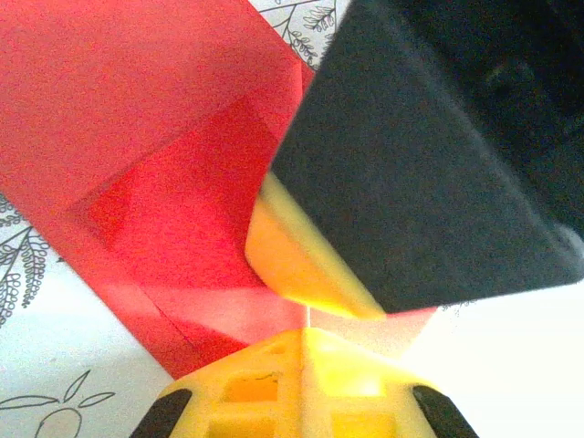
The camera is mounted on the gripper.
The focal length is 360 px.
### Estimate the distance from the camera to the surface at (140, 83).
10.6 centimetres.

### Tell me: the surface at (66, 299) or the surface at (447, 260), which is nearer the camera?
The surface at (447, 260).

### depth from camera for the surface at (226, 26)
12.2 centimetres.

